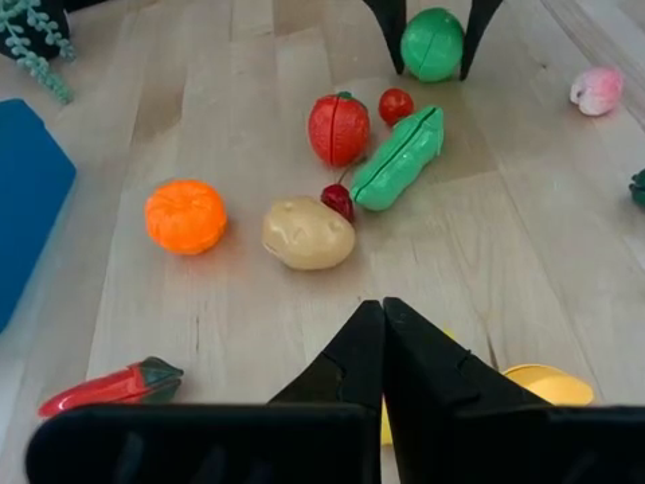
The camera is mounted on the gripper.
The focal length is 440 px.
the depth at pixel (53, 246)?
A: 100 mm B: 345 mm C: 186 mm D: 641 mm
B
Can you tell how far pixel (165, 327) is from the camera?
A: 419 mm B: 277 mm
B
I want to know how far pixel (156, 266) is from the camera.
A: 1257 mm B: 621 mm C: 307 mm D: 2545 mm
C
Which is nearest the camera out of pixel (2, 215) and pixel (281, 328)?
A: pixel (281, 328) B: pixel (2, 215)
A
